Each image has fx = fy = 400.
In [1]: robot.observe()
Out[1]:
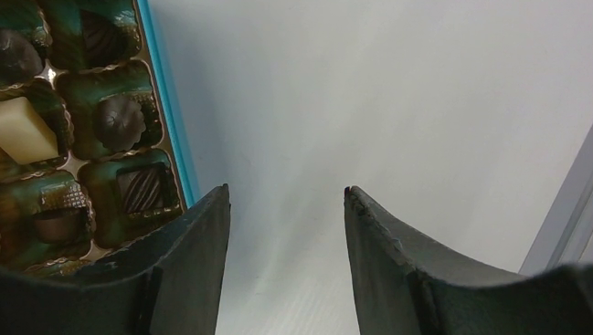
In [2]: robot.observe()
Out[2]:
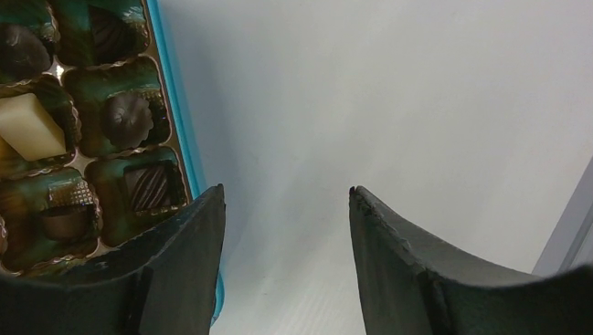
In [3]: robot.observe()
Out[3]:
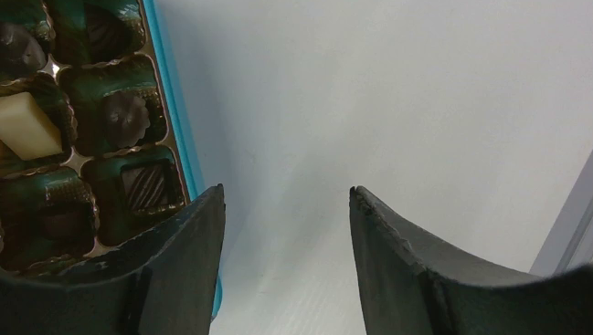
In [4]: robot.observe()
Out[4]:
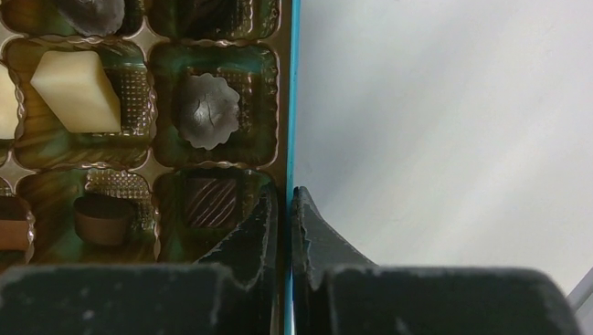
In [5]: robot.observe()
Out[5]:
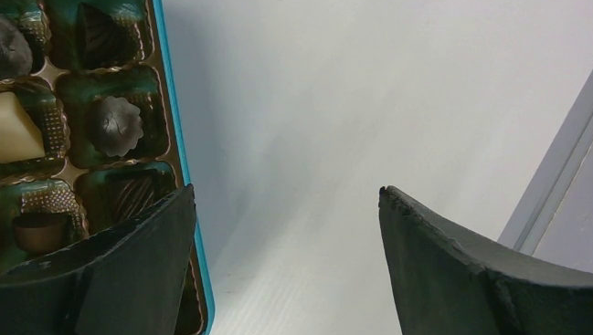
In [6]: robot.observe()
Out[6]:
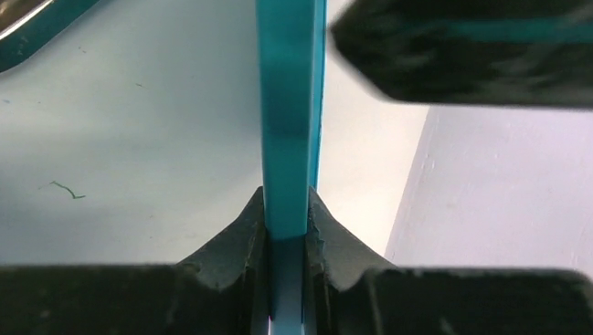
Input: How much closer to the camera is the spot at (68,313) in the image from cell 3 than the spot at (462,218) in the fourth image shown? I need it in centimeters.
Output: 19
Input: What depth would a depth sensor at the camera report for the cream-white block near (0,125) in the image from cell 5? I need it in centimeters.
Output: 16
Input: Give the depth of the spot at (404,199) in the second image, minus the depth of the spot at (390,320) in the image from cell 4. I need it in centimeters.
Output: 23
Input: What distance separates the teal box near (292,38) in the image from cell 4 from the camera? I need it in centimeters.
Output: 12
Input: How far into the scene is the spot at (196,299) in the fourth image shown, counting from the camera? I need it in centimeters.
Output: 3
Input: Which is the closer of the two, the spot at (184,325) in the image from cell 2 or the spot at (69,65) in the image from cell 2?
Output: spot at (184,325) in the image from cell 2
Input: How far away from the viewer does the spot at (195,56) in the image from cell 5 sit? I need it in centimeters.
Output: 23
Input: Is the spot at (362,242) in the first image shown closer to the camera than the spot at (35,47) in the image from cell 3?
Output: yes
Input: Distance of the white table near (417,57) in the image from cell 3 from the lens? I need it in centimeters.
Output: 26
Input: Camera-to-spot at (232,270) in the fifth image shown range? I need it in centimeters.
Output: 24
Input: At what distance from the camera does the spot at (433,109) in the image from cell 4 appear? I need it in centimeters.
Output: 22
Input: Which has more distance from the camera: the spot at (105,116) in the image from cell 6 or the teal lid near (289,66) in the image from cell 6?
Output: spot at (105,116) in the image from cell 6
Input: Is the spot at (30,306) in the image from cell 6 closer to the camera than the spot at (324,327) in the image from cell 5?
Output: yes
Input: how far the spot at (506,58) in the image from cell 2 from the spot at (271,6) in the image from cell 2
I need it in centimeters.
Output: 17
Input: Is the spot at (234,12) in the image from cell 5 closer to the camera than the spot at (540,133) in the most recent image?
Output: yes
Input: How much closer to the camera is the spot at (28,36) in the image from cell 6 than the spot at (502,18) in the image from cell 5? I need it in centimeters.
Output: 15
